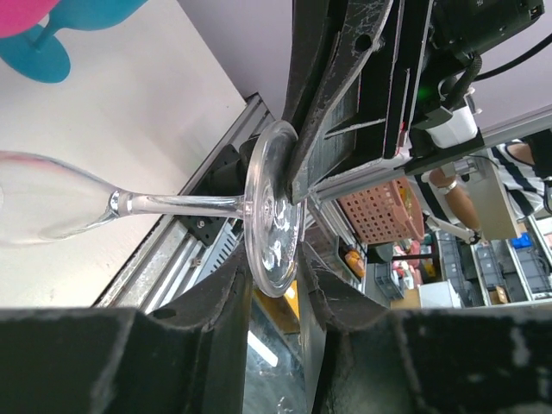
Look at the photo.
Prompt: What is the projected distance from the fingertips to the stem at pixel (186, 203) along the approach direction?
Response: 1.8 cm.

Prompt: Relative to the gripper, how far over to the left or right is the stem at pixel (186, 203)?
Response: Left 3.9 cm.

